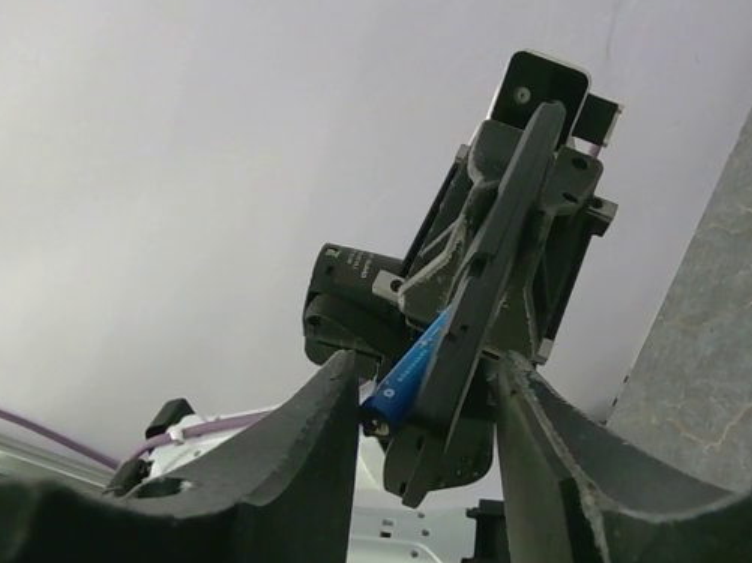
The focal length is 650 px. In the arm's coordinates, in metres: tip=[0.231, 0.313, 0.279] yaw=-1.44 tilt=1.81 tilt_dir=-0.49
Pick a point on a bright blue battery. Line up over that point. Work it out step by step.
Bright blue battery: at (392, 400)
Spot straight below the gripper: (428, 363)
Error right in the picture ≈ -0.007 m
Error up in the picture ≈ -0.009 m
Picture right, in the arm's axes = (cos(yaw), sin(yaw)) = (cos(-1.44), sin(-1.44)) = (0.130, -0.991)
Picture up, in the arm's axes = (-sin(yaw), cos(yaw)) = (0.991, 0.130)
Move = error right × picture right + error up × picture up = -0.007 × (0.130, -0.991) + (-0.009) × (0.991, 0.130) = (-0.010, 0.006) m
Goal = tip + move = (0.231, 0.313) + (-0.010, 0.006) = (0.221, 0.319) m
Length of the move = √((-0.010)² + 0.006²) = 0.012 m
Lined up before moving (within 0.02 m)? 0.012 < 0.02, so yes
